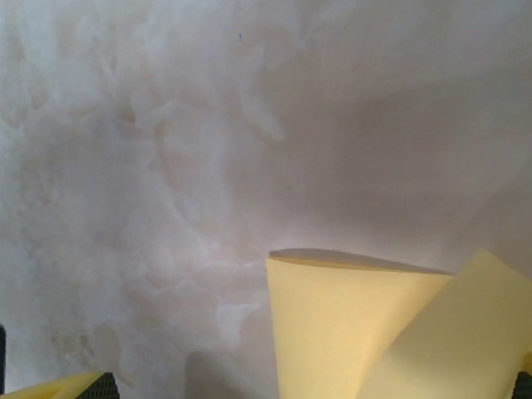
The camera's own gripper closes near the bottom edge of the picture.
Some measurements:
For alignment with the yellow sheet located at (399,361), would you move the gripper left or right?
A. right
B. left
A.
What forward distance along the gripper's pointing direction separates the fingertips from the yellow sheet located at (399,361)?
0.013 metres
